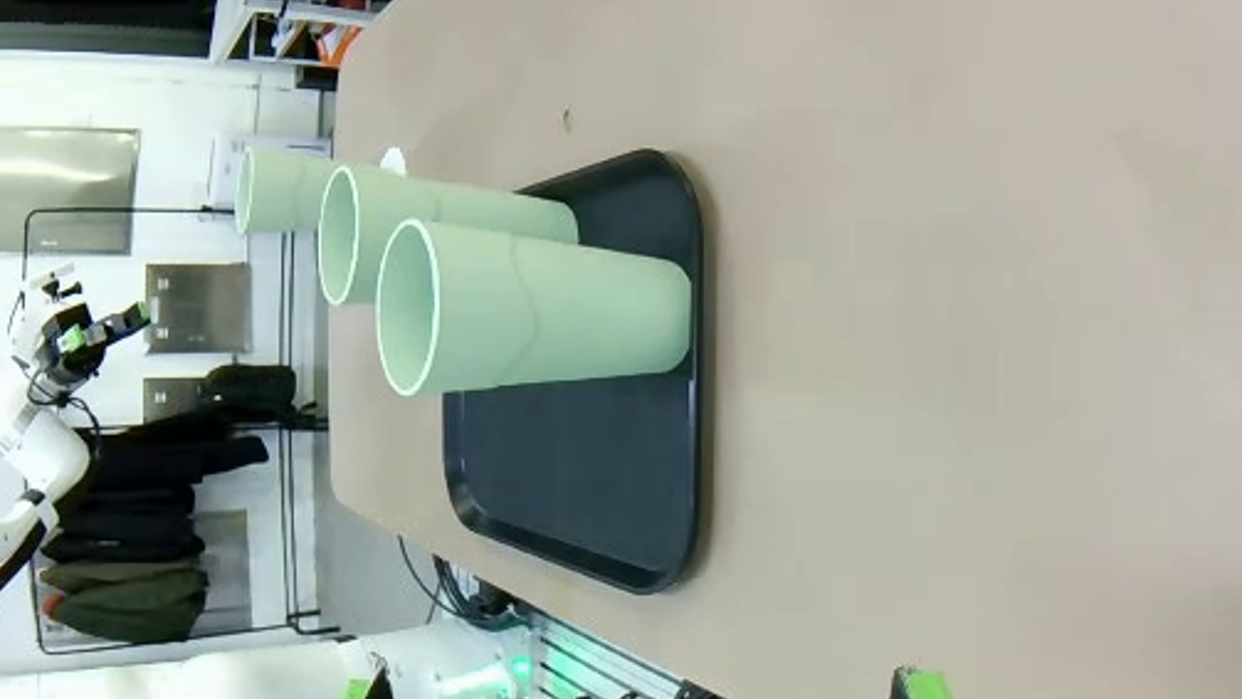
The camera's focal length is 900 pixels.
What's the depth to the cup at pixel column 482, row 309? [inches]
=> Around 16.1 in.
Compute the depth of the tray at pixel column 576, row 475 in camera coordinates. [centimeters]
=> Around 61.1 cm.
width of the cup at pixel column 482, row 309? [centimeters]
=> Around 7.2 cm.
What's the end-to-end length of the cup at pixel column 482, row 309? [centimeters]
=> Around 16.9 cm.
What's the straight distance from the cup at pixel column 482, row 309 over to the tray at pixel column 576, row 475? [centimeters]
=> Around 22.2 cm.
